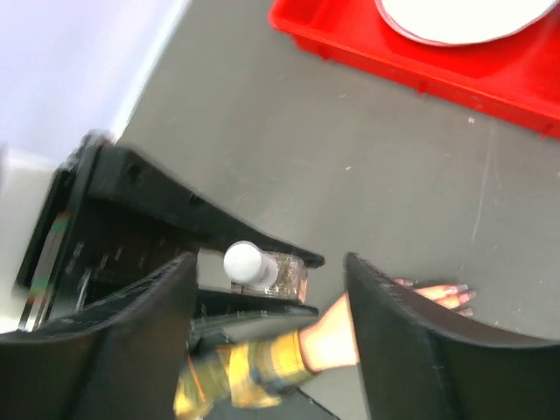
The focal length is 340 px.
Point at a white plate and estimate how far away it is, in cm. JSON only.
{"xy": [434, 22], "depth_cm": 42.4}
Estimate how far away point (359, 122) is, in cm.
47.1
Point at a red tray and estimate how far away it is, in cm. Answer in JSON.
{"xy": [506, 79], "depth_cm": 41.5}
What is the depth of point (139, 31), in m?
0.620
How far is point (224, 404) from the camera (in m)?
0.459
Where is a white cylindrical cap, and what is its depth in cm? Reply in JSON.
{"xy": [248, 266], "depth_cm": 13.3}
